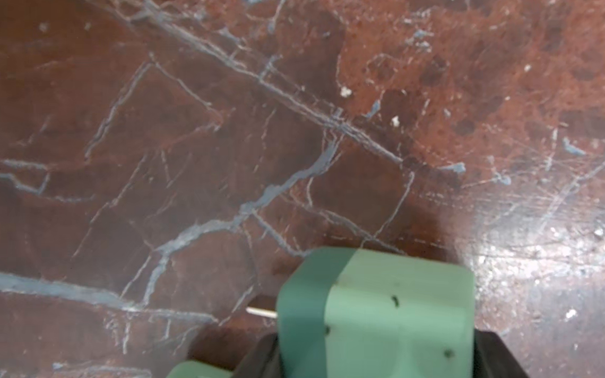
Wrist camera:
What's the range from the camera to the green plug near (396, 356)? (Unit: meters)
In this image, the depth of the green plug near (396, 356) is roughly 0.078 meters.
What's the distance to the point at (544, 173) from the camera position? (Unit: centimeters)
The point at (544, 173) sits 8.8 centimeters from the camera.
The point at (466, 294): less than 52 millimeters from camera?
No
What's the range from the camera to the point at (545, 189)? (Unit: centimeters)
The camera sees the point at (545, 189) at a depth of 8.9 centimeters.
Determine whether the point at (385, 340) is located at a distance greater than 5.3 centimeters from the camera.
Yes
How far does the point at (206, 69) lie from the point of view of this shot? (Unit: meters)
Seen from the camera, the point at (206, 69) lies at a depth of 0.102 meters.
